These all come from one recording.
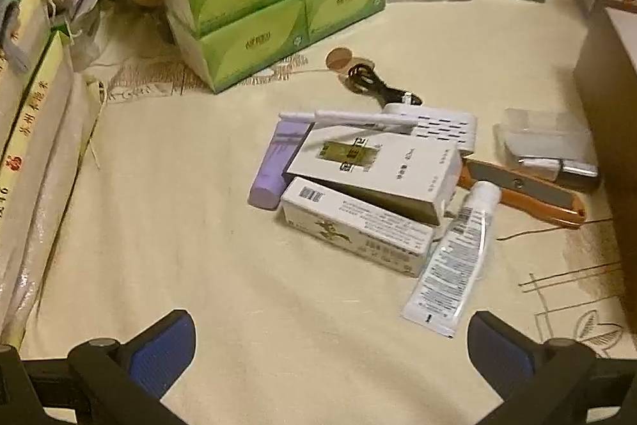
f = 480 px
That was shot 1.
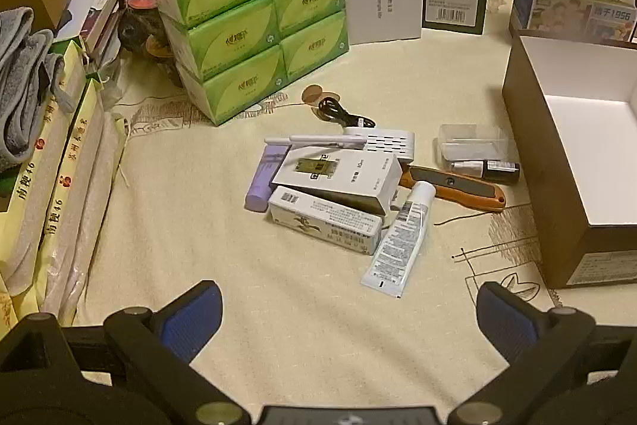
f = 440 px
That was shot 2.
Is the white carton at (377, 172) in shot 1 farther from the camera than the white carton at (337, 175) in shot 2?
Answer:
no
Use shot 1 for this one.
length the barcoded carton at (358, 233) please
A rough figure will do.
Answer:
around 13cm
